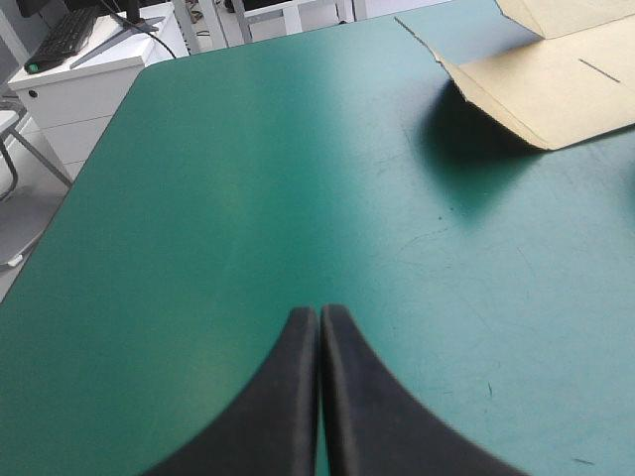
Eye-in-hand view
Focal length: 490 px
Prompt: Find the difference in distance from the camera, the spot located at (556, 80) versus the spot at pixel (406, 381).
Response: 7.7 inches

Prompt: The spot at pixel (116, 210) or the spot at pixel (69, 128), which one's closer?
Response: the spot at pixel (116, 210)

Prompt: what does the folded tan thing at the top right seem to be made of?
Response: cardboard or stiff paper

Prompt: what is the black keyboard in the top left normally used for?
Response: typing on a computer

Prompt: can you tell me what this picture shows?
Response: a mostly bare green tabletop with a folded tan sheet at the top right, a white surface with a black keyboard in the background, and a blurry dark gripper at the bottom.

